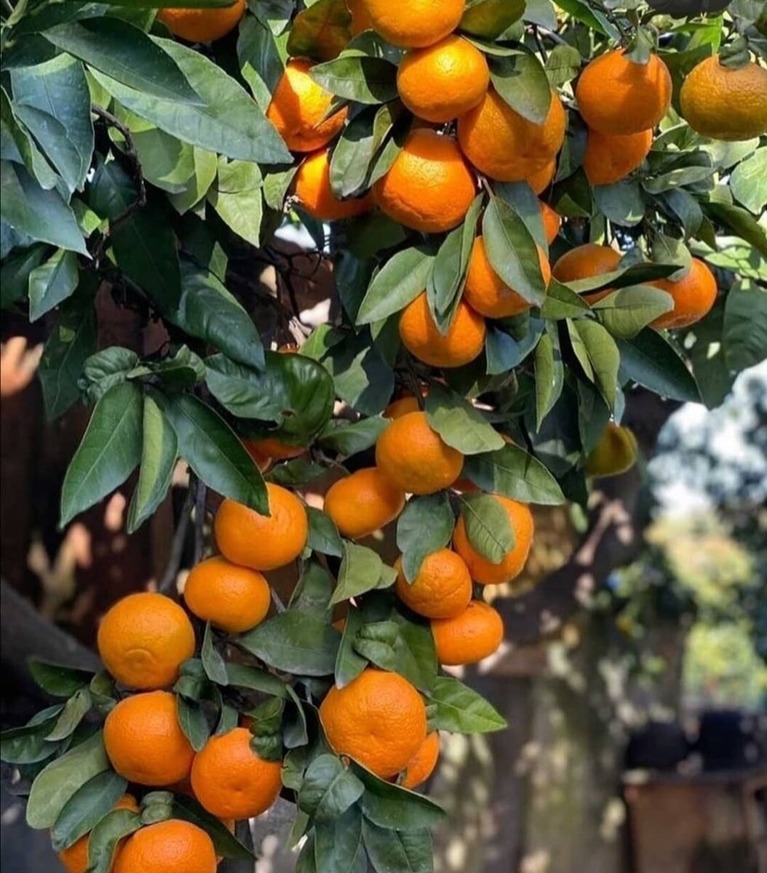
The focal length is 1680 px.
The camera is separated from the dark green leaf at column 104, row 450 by 38.4 inches.
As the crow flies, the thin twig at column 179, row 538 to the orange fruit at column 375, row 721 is 13.4 inches.
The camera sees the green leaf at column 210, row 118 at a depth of 37.2 inches.
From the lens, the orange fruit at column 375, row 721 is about 40.5 inches away.
